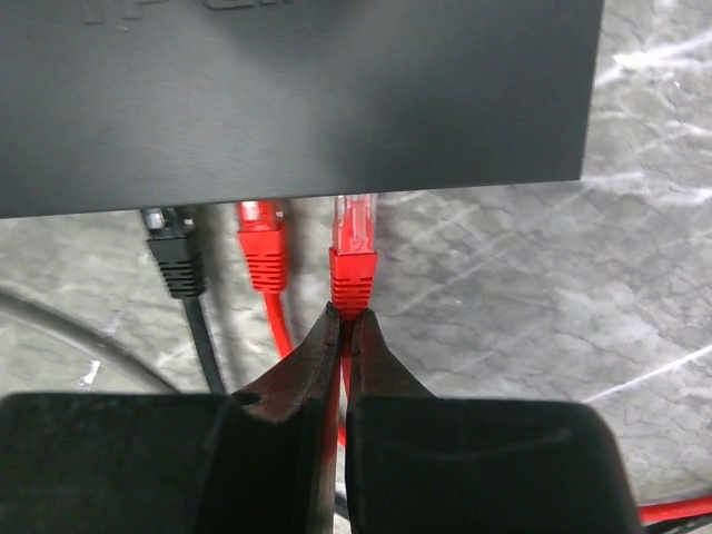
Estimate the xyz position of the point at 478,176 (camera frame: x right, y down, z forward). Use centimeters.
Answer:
(2.8, -2.2, 10.9)

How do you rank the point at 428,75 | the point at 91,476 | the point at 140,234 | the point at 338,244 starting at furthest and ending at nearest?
the point at 140,234
the point at 338,244
the point at 428,75
the point at 91,476

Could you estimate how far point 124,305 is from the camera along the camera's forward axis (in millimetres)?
162

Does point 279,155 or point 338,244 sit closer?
point 279,155

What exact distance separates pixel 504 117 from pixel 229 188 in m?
0.069

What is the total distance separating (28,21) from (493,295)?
14.3cm

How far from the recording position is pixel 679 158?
5.03 inches

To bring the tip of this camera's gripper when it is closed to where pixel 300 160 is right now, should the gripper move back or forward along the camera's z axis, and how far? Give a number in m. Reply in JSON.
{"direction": "back", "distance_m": 0.043}

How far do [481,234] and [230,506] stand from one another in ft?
0.387

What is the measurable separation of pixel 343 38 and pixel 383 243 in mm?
66

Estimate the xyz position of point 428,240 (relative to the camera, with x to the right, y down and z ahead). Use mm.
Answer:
(21, -8, 144)

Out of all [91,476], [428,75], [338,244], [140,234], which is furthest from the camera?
[140,234]

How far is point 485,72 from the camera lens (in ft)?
0.331

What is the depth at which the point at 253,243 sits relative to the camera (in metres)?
0.133

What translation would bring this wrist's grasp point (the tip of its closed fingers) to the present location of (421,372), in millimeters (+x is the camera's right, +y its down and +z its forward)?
(27, 23, 19)

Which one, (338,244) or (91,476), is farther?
(338,244)

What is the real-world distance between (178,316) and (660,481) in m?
0.211

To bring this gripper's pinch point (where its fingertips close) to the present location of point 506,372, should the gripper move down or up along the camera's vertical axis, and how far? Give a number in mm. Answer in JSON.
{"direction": "down", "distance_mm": 22}

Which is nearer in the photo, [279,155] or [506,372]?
[279,155]

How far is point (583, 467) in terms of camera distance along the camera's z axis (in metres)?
0.031

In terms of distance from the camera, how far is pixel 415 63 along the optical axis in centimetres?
9.9

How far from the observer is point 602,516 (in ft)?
0.094

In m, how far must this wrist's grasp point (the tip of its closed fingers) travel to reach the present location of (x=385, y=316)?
0.015

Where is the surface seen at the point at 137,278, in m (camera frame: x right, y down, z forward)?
(-0.082, 0.005, 0.157)

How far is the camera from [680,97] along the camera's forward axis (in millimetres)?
120

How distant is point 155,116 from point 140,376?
0.386 feet

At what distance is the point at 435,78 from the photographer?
101 mm
